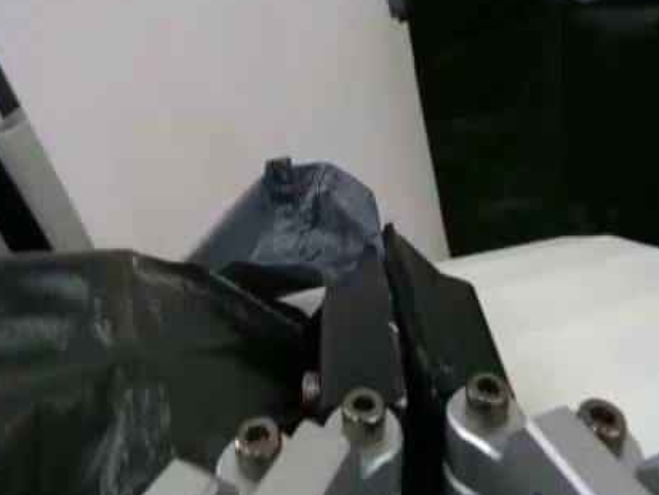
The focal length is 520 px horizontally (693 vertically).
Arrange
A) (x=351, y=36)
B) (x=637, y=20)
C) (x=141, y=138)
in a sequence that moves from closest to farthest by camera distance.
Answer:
(x=637, y=20), (x=351, y=36), (x=141, y=138)

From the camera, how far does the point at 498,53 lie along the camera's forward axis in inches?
15.58

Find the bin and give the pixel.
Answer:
(610, 311)

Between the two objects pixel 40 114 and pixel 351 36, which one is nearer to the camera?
pixel 351 36

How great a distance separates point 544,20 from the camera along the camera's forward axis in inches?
14.76

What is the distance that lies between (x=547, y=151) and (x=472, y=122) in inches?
2.40

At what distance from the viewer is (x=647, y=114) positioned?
1.144ft

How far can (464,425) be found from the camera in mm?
85

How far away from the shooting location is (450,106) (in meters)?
0.426

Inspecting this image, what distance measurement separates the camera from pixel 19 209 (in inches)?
46.34

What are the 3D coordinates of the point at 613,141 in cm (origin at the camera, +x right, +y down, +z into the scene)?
(20.5, -5.7, 37.2)

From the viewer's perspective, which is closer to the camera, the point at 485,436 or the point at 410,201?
the point at 485,436

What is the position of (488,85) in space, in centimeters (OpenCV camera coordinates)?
(12.5, -9.5, 40.8)

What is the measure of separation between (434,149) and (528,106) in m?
0.082

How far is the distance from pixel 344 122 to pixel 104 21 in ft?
0.986

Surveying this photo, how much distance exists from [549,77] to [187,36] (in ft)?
1.209

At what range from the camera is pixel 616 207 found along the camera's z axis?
0.392 metres

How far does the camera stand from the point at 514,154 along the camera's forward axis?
42.3cm
